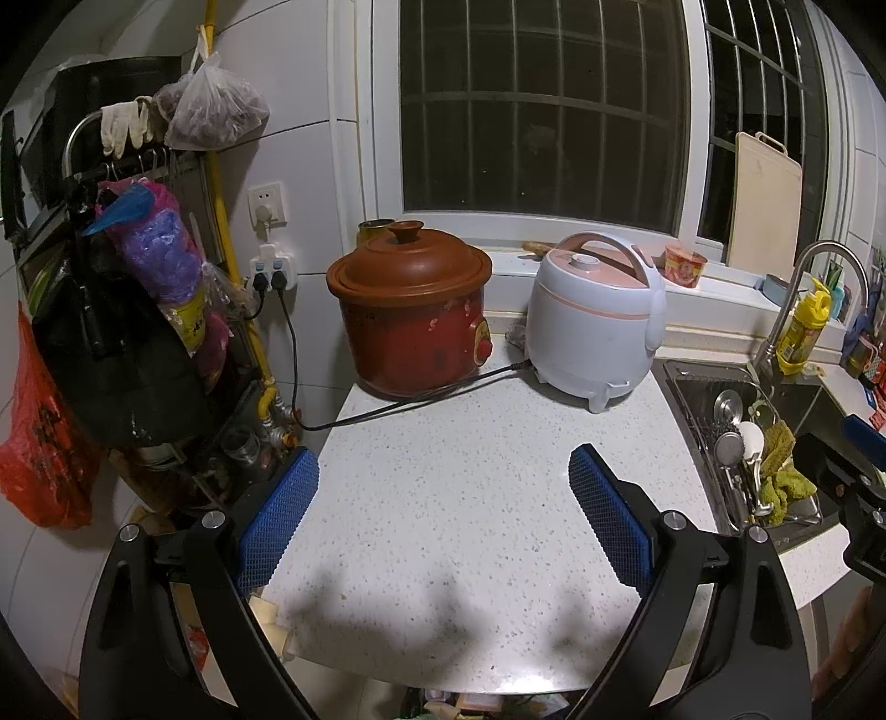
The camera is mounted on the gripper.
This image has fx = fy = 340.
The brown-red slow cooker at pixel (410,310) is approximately 20cm in width.
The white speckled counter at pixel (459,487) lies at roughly 38cm from the camera.
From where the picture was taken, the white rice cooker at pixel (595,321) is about 39cm away.
